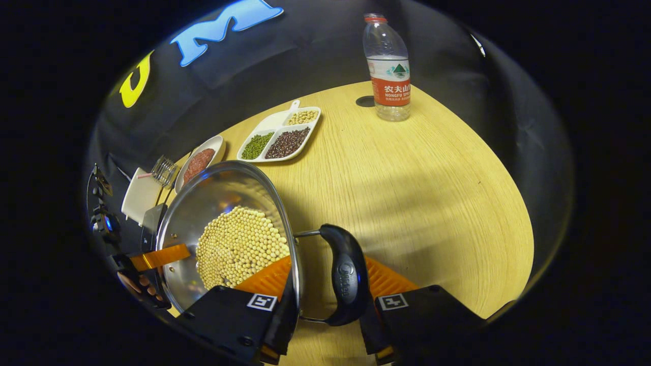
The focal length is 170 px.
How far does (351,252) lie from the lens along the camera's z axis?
9.4cm

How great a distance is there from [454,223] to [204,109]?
2.314ft

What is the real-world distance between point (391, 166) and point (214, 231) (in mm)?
286

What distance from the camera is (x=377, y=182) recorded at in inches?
7.35

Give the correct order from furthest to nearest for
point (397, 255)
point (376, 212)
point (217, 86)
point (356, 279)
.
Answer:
point (217, 86) → point (376, 212) → point (397, 255) → point (356, 279)

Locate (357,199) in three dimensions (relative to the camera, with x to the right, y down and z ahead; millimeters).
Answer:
(35, 15, 183)

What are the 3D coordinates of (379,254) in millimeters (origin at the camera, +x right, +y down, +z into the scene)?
(51, 74, 141)

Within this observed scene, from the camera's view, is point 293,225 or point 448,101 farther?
point 448,101

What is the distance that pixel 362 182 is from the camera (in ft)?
0.632

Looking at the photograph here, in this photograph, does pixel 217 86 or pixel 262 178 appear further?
pixel 217 86

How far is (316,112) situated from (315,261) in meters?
0.290

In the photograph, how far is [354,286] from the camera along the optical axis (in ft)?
0.256

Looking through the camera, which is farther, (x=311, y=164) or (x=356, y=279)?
(x=311, y=164)

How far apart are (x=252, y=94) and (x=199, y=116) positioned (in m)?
0.230

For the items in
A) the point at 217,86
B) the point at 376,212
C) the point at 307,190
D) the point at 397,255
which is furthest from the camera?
the point at 217,86

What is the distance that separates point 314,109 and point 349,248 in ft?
1.033

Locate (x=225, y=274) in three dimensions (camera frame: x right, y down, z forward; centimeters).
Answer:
(-14.1, 13.7, 16.3)

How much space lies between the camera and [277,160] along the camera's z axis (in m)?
0.239

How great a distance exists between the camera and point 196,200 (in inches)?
7.98

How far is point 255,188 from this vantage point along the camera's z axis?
19.1cm

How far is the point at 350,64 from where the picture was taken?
33.2 centimetres

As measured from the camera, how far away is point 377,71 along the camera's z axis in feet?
0.542

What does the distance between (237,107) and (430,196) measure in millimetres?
571
